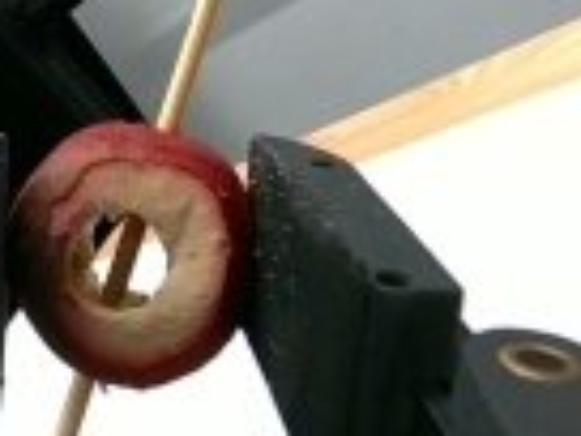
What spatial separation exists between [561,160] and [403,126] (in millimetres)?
144

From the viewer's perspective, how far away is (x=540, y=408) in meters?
0.071

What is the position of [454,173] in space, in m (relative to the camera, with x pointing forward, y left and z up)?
(0.406, -0.064, 0.019)

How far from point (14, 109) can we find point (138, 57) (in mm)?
301

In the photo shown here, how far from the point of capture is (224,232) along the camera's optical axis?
0.109m

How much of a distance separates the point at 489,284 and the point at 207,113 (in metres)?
1.528

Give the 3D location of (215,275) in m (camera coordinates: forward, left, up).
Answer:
(0.109, 0.009, -0.007)

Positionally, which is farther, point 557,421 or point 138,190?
point 138,190

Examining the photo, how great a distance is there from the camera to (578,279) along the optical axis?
1.008ft

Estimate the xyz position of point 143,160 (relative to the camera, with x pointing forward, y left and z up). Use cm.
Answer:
(10.7, 1.7, 0.7)

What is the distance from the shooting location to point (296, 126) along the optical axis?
1.799m

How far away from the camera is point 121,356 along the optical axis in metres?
0.108

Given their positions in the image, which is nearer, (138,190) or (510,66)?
(138,190)

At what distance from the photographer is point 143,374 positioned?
109mm

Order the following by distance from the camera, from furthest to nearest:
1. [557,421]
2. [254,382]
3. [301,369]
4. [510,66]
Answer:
1. [510,66]
2. [254,382]
3. [301,369]
4. [557,421]

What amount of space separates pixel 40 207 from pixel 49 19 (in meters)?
1.486

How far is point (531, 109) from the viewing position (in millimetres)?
406

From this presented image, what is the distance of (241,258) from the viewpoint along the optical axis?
112 mm

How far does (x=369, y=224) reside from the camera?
0.089 metres

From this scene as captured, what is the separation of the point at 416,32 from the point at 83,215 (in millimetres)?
1577

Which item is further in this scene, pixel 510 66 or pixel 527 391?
pixel 510 66

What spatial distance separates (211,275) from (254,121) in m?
1.715

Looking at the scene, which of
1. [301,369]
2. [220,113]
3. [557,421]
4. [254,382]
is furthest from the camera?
[220,113]
